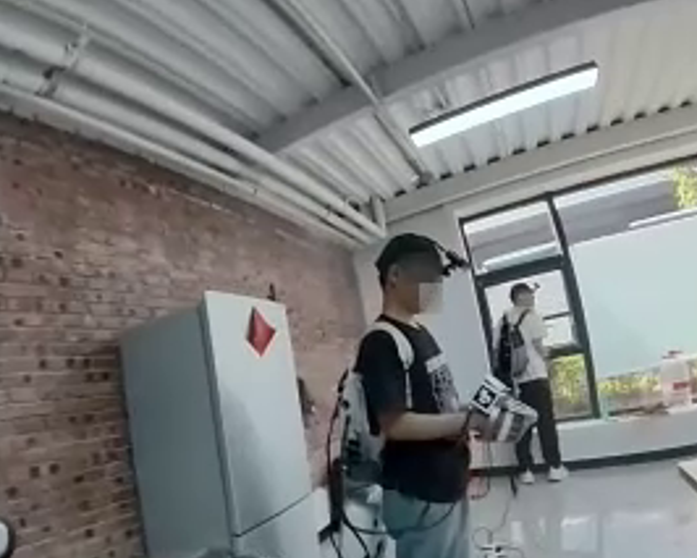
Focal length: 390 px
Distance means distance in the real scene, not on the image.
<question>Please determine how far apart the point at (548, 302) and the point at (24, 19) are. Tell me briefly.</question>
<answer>Somewhere around 4.21 metres.</answer>
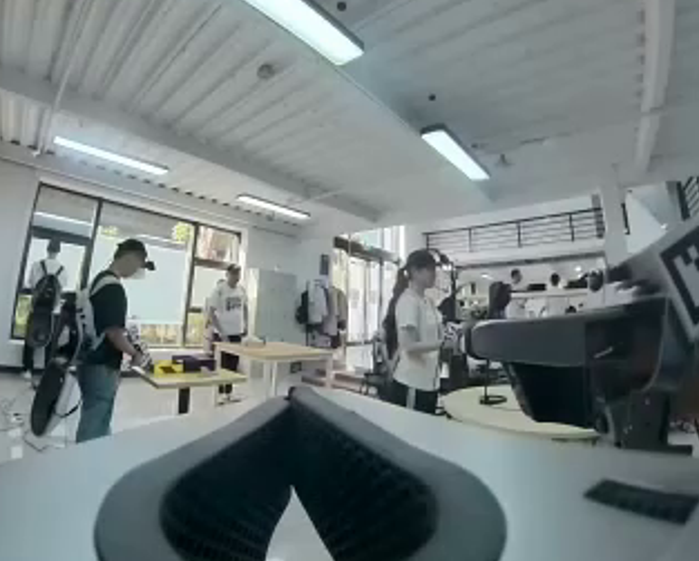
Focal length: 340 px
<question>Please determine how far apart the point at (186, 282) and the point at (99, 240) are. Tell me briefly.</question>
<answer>Somewhere around 1.52 metres.</answer>
